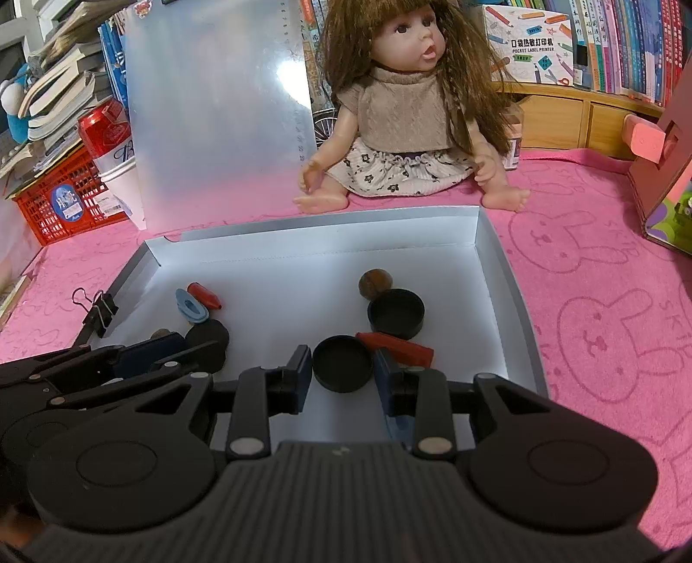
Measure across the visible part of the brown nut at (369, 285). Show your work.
Actual size ≈ 2.2 cm
Edge pixels: (359, 292), (389, 273)
Apparent size = √((389 - 359)² + (292 - 273)²) = 36 px
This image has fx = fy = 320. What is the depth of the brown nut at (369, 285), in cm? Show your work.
Distance = focal length · actual size / apparent size = 320 · 2.2 / 36 = 19.6 cm
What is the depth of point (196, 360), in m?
0.16
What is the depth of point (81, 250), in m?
0.39
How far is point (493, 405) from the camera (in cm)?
6.8
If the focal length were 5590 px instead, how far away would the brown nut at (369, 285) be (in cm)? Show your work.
Distance = focal length · actual size / apparent size = 5590 · 2.2 / 36 = 341.6 cm
